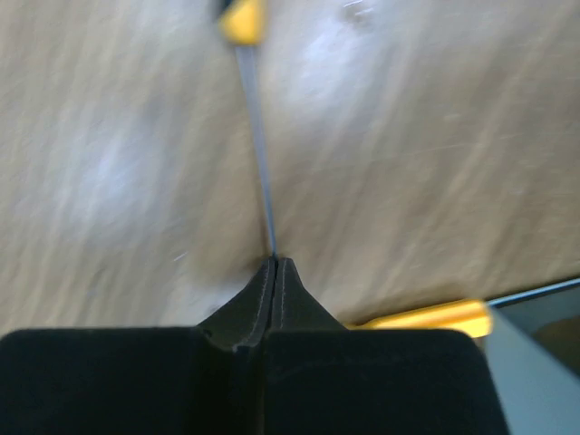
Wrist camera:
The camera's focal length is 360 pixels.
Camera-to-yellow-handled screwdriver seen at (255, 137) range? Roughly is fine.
14 cm.
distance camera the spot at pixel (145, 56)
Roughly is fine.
12 cm.
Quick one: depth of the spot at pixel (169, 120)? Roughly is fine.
13 cm.
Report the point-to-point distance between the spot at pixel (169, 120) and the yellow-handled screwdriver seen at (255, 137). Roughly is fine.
3 cm.
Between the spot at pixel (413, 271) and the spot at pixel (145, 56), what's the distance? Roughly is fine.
14 cm.
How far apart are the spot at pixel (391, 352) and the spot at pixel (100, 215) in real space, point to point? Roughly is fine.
14 cm.
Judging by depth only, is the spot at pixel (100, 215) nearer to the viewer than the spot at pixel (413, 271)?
Yes.
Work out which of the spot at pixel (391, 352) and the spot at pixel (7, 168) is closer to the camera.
The spot at pixel (391, 352).
